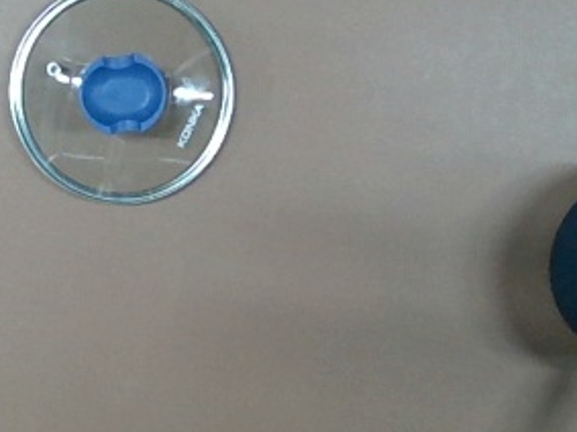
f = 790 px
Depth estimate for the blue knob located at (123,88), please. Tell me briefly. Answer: Looks like 56.7 cm.
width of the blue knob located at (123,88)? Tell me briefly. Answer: Best guess: 6.3 cm.
